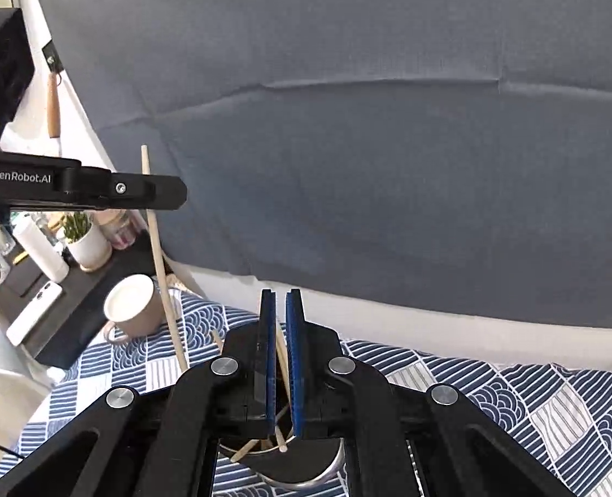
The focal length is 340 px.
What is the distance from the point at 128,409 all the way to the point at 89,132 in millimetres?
602

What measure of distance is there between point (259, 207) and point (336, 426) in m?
0.374

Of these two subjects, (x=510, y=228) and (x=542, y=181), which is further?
(x=510, y=228)

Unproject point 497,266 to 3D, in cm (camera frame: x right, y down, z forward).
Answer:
(21.5, 2.5, 33.4)

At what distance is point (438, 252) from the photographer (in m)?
0.355

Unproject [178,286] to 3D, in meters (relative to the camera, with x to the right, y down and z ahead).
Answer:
(-0.260, 0.082, 0.655)

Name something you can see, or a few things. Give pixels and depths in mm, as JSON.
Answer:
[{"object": "metal cup", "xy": [300, 476], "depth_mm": 295}]

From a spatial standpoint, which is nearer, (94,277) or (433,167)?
(433,167)

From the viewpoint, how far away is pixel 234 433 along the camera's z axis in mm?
70

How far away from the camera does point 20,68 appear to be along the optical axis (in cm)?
12.4

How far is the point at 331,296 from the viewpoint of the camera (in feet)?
1.651

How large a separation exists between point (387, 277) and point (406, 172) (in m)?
0.161

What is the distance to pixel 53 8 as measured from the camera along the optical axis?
29.9 centimetres

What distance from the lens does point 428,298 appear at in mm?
419

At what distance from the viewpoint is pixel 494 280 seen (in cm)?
34.9

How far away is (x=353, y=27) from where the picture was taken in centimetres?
22.2

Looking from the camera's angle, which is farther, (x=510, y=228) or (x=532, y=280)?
(x=532, y=280)

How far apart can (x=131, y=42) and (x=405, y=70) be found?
0.317 m
